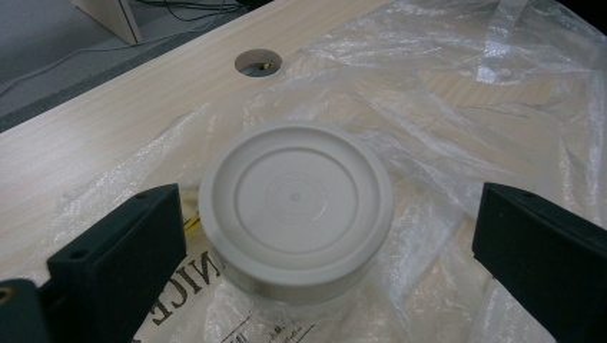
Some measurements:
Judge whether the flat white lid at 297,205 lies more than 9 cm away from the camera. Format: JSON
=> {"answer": true}
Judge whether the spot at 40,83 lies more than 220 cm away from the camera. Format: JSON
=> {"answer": false}
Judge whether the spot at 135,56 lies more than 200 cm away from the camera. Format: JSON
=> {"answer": false}
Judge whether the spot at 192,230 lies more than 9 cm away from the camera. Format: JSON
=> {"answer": true}
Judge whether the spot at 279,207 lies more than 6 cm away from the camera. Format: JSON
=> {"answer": true}
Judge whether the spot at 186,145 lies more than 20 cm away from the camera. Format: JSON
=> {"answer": false}
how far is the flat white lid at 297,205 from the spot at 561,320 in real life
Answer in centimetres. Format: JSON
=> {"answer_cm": 8.7}
